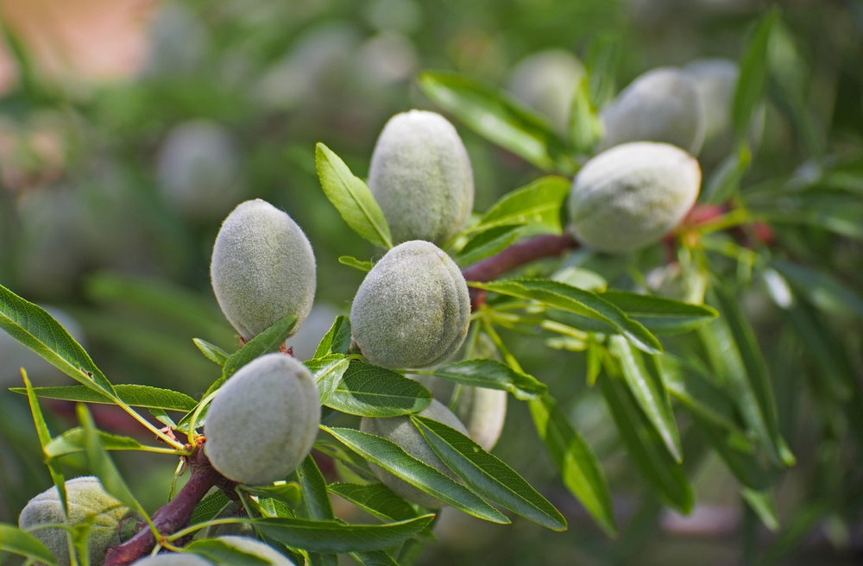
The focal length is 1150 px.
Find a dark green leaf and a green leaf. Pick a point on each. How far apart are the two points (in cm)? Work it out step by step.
Dark green leaf: pixel (351, 198), depth ≈ 31.3 cm
Green leaf: pixel (122, 393), depth ≈ 28.9 cm
Difference across the image ≈ 7.6 cm
Depth difference = 31.3 − 28.9 = 2.4 cm
Straight-line distance = √(difference across the image² + depth difference²) = √(7.6² + 2.4²) = 8.0 cm
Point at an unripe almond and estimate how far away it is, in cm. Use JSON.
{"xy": [261, 267], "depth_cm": 29.4}
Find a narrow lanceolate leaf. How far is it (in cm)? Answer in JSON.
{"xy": [576, 305], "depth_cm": 29.7}
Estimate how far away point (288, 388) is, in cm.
25.8
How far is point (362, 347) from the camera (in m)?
0.292
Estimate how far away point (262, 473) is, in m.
0.263
